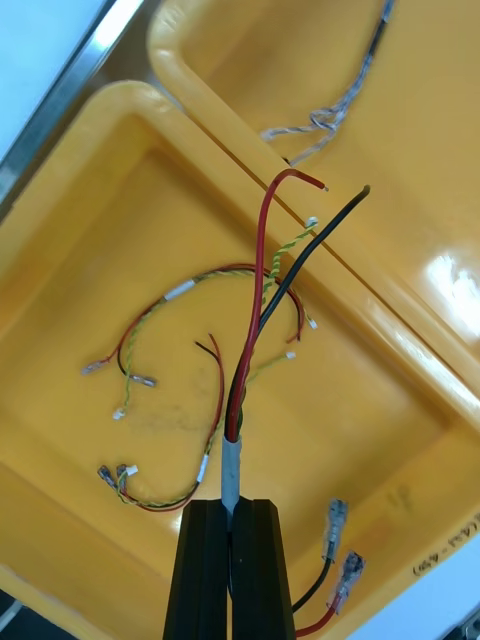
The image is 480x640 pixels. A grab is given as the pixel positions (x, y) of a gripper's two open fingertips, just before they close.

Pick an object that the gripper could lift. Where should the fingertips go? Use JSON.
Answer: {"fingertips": [[240, 198], [289, 216]]}

